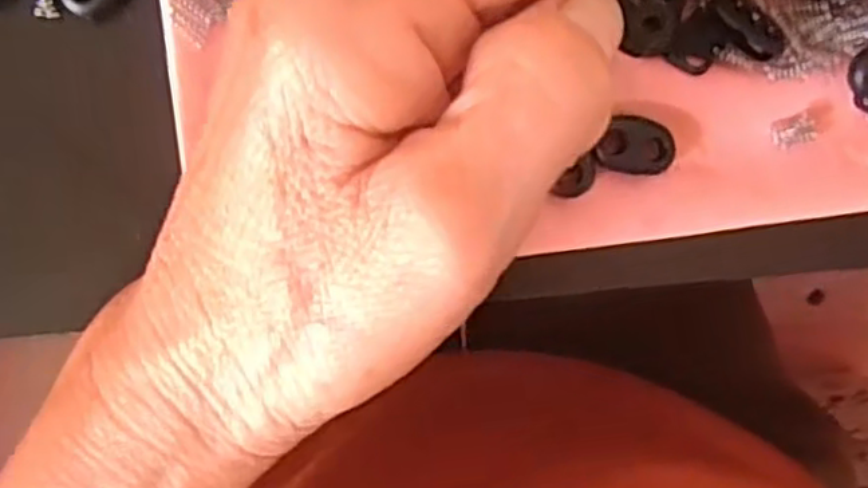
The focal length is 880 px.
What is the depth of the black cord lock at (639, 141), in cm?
22.5
